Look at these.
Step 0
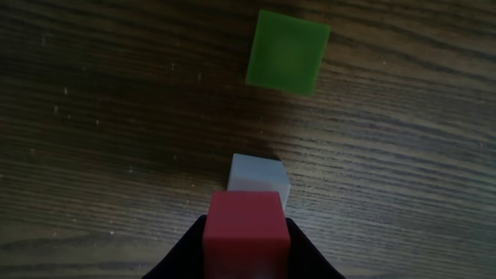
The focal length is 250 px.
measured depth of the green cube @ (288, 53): 9 centimeters
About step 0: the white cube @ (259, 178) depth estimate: 11 centimeters
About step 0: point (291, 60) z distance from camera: 9 centimeters
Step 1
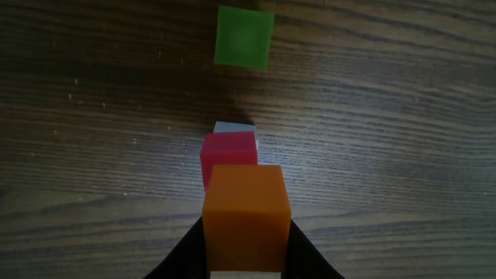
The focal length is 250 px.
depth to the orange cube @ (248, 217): 8 centimeters
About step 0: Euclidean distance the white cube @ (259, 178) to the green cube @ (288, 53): 5 centimeters
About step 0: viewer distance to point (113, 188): 14 centimeters
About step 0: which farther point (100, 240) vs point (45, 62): Point (100, 240)
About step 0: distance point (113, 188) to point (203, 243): 9 centimeters
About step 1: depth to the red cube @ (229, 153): 11 centimeters
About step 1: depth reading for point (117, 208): 18 centimeters
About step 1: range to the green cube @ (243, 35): 12 centimeters
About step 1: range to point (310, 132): 17 centimeters
